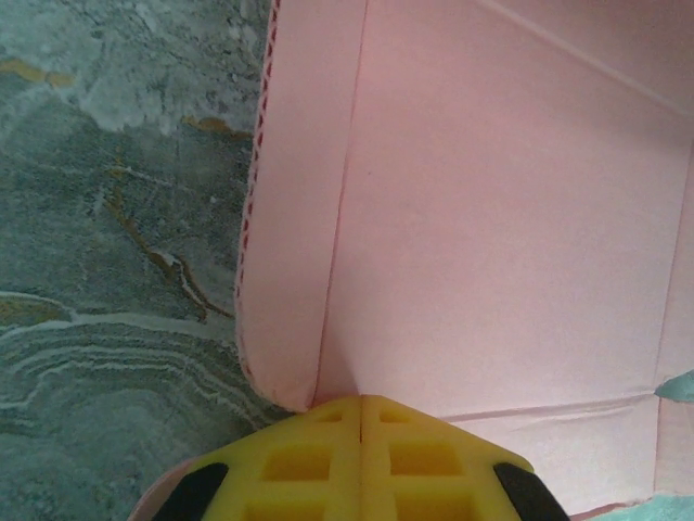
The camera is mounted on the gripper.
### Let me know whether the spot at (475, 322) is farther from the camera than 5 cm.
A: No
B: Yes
B

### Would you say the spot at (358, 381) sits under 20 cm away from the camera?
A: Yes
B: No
A

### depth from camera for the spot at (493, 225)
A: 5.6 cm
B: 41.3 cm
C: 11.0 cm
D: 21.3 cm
C

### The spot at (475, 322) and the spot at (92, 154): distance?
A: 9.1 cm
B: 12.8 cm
A

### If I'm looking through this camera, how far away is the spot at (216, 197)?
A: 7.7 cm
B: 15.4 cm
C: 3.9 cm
A

